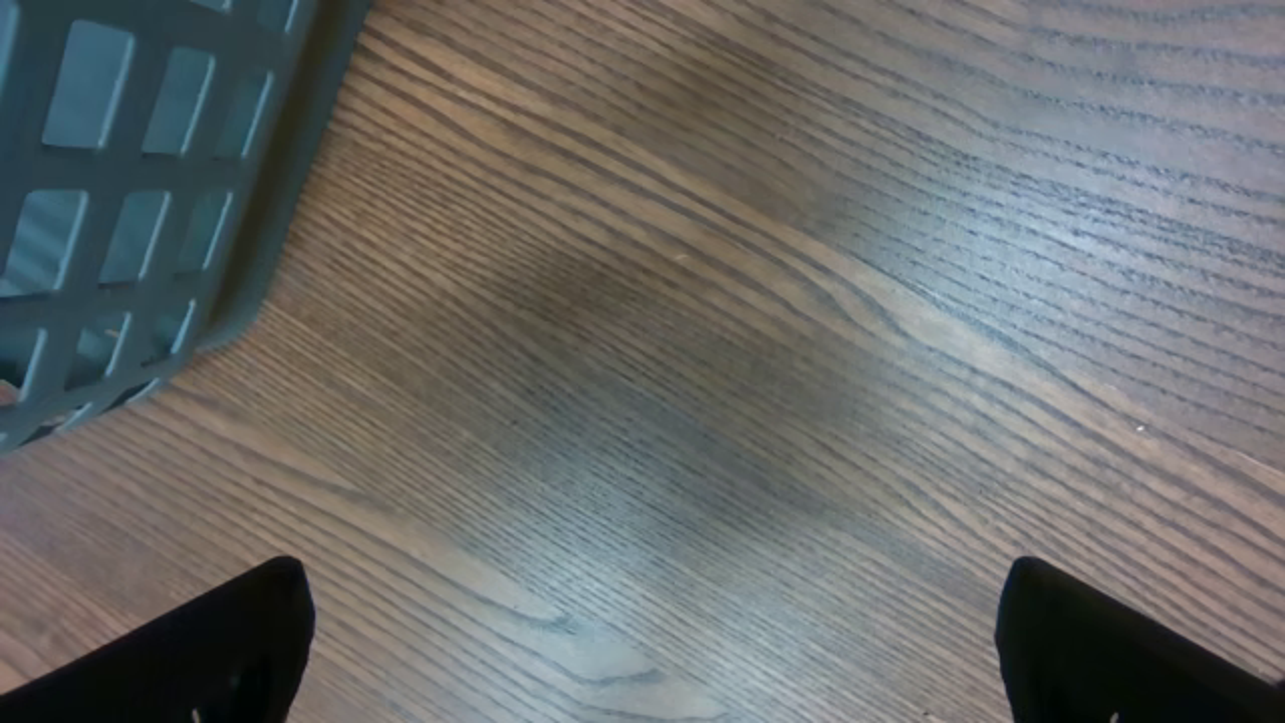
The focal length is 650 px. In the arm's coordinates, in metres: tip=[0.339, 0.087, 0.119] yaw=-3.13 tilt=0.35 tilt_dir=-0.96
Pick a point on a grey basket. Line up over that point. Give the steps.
Grey basket: pixel (229, 73)
Going straight down, the gripper lands at: (719, 403)
Gap right in the image ≈ -0.119 m
Gap up in the image ≈ 0.092 m
Image right, in the arm's axes = (cos(yaw), sin(yaw)) = (cos(-3.13), sin(-3.13)) = (-1.000, -0.012)
Image up, in the arm's axes = (-sin(yaw), cos(yaw)) = (0.012, -1.000)
Move = gap right * image right + gap up * image up = -0.119 * (-1.000, -0.012) + 0.092 * (0.012, -1.000) = (0.120, -0.091) m
New position = tip + move = (0.339, 0.087) + (0.120, -0.091) = (0.459, -0.004) m
Length of the move = sqrt(0.120^2 + (-0.091)^2) = 0.151 m
Already lined up (within 0.02 m)? 0.151 >= 0.02, so no
